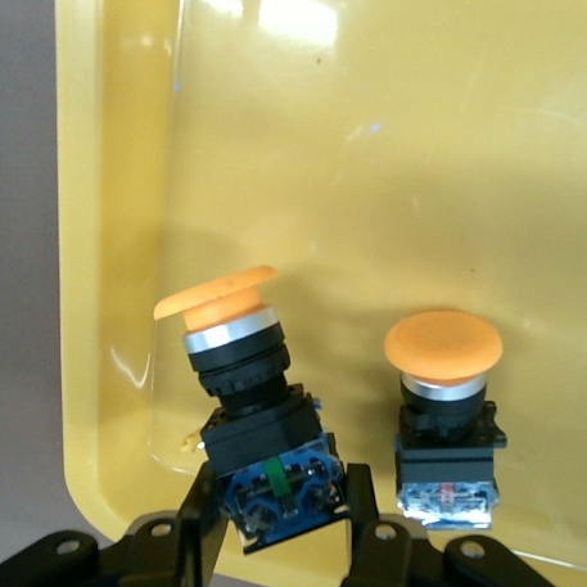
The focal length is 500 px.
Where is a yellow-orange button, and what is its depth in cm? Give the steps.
Position in the image: (442, 347)
Edge pixels: (384, 347), (501, 347)
Apparent size = 501 - 384 = 117 px
Actual size ≈ 3.9 cm
Depth = focal length * actual size / apparent size = 500 * 3.9 / 117 = 16.7 cm
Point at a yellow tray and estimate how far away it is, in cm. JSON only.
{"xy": [511, 163], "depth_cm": 16.6}
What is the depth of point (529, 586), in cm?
9.7
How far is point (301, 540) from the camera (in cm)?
22.0
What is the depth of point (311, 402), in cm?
15.0
